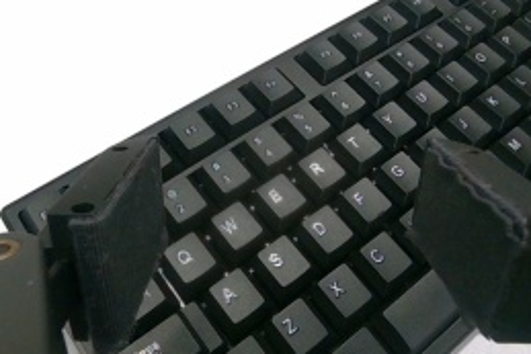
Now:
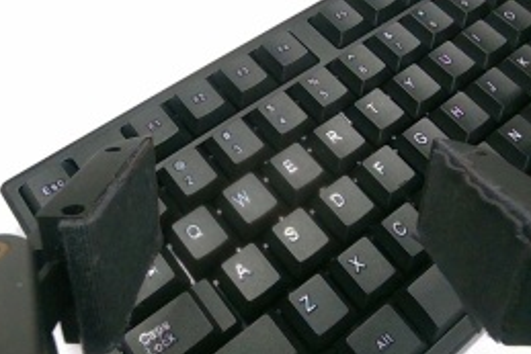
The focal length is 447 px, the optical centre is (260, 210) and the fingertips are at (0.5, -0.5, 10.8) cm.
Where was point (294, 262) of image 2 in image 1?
[277, 287]
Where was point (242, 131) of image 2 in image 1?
[231, 162]
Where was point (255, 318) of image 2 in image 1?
[240, 339]
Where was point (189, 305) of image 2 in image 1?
[178, 327]
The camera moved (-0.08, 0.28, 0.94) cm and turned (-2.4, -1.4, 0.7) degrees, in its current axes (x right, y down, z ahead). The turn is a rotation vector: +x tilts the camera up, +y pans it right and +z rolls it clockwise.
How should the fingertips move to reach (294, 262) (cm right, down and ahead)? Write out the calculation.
Same point in image 1: (277, 287)
Lens distortion: small
Without the rotation = (277, 287) rotated by (2.4, 1.4, -0.7) degrees = (289, 268)
Disparity in y = 268 - 262 = 6 px, too small to triangulate
Depth ≈ 13.2 cm
Right of the camera = (x - centre x) · depth / focal length = (294 - 260) · 13.2 / 447 = 1.0 cm
Down from the camera = (y - centre y) · depth / focal length = (262 - 210) · 13.2 / 447 = 1.5 cm
Offset = (right, down, depth) - fingertips = (1.0, 1.5, 13.2) - (0.5, -0.5, 10.8) = (0.5, 2.0, 2.4) cm
Between the fingers? no
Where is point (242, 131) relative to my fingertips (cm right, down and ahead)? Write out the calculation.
Same point in image 1: (231, 162)
Lens distortion: small
Without the rotation = (231, 162) rotated by (2.4, 1.4, -0.7) degrees = (241, 143)
Disparity in y = 143 - 131 = 12 px
Pixels from centre = 143 - 210 = -67 px
Depth = (focal length · move down - pixels from centre · move ahead) / disparity = (447 · 0.28 - (-67) · 0.94) / 12 = (125.16 - (-62.98)) / 12 = 188.14 / 12 = 15.7 cm
Right of the camera = (x - centre x) · depth / focal length = (242 - 260) · 15.7 / 447 = -0.6 cm
Down from the camera = (y - centre y) · depth / focal length = (131 - 210) · 15.7 / 447 = -2.8 cm
Offset = (right, down, depth) - fingertips = (-0.6, -2.8, 15.7) - (0.5, -0.5, 10.8) = (-1.1, -2.3, 4.9) cm
Between the fingers? no
